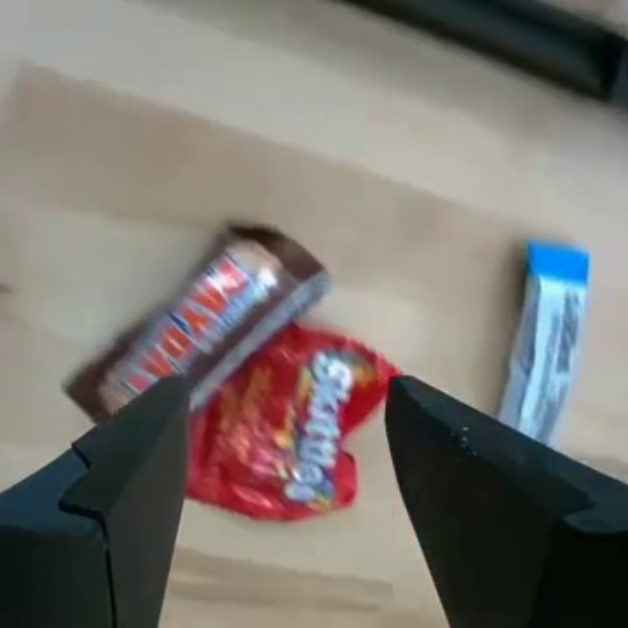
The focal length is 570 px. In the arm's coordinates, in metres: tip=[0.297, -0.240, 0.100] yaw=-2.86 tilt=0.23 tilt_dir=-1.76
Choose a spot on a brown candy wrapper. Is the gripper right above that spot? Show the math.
Brown candy wrapper: at (259, 279)
Spot straight below the gripper: (255, 328)
Gap right in the picture ≈ 0.002 m
Gap up in the picture ≈ 0.016 m
Picture right, in the arm's axes = (cos(yaw), sin(yaw)) = (cos(-2.86), sin(-2.86)) = (-0.961, -0.278)
Picture up, in the arm's axes = (-sin(yaw), cos(yaw)) = (0.278, -0.961)
Move = gap right × picture right + gap up × picture up = 0.002 × (-0.961, -0.278) + 0.016 × (0.278, -0.961) = (0.003, -0.016) m
Target = tip + move = (0.297, -0.240) + (0.003, -0.016) = (0.300, -0.256) m
Length of the move = √(0.003² + (-0.016)²) = 0.016 m
Lined up (within 0.02 m)? 0.016 < 0.02, so yes
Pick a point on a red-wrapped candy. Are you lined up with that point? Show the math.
Red-wrapped candy: at (274, 471)
Spot straight below the gripper: (255, 328)
Gap right in the picture ≈ 0.008 m
Gap up in the picture ≈ -0.058 m
Picture right, in the arm's axes = (cos(yaw), sin(yaw)) = (cos(-2.86), sin(-2.86)) = (-0.961, -0.278)
Picture up, in the arm's axes = (-sin(yaw), cos(yaw)) = (0.278, -0.961)
Move = gap right × picture right + gap up × picture up = 0.008 × (-0.961, -0.278) + (-0.058) × (0.278, -0.961) = (-0.024, 0.054) m
Target = tip + move = (0.297, -0.240) + (-0.024, 0.054) = (0.273, -0.186) m
Length of the move = √((-0.024)² + 0.054²) = 0.059 m
Lined up (within 0.02 m)? 0.059 ≥ 0.02, so no
